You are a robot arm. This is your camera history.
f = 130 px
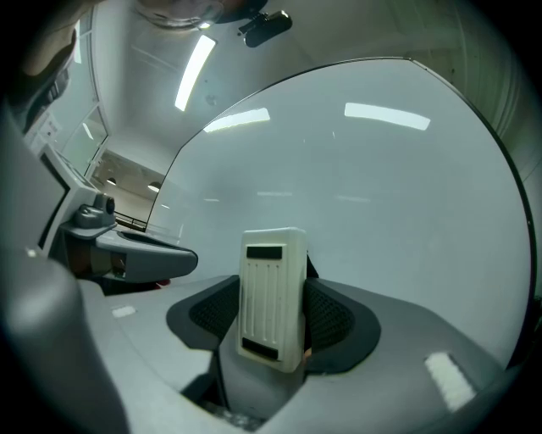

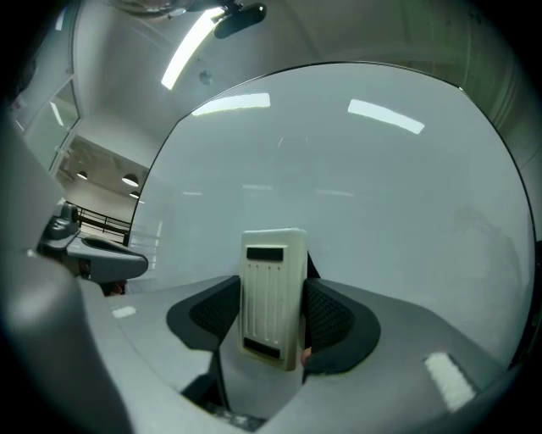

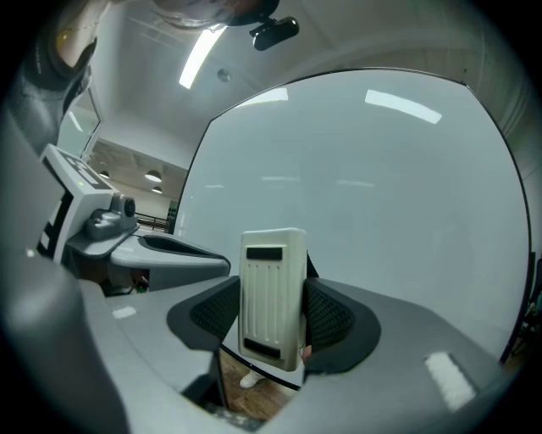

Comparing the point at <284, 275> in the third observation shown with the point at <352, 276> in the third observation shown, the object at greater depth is the point at <352, 276> in the third observation shown.
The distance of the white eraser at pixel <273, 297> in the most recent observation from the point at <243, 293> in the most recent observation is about 2.6 centimeters.
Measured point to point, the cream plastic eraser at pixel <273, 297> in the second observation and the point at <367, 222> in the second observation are 12.1 centimeters apart.
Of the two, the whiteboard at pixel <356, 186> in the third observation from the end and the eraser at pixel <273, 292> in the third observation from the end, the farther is the whiteboard.
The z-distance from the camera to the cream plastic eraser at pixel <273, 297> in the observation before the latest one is 8.3 centimeters.
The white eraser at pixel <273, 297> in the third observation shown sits 8.0 centimeters from the camera.
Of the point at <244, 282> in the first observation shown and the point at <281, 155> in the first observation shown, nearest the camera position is the point at <244, 282> in the first observation shown.
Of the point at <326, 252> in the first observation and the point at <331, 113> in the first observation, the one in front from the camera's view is the point at <326, 252> in the first observation.
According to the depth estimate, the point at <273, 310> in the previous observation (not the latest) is 8.1 centimeters from the camera.
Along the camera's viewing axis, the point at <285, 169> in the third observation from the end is 18.1 centimeters out.
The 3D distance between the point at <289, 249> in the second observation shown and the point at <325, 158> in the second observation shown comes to 13.8 centimeters.
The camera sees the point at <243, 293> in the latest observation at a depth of 9.1 centimeters.
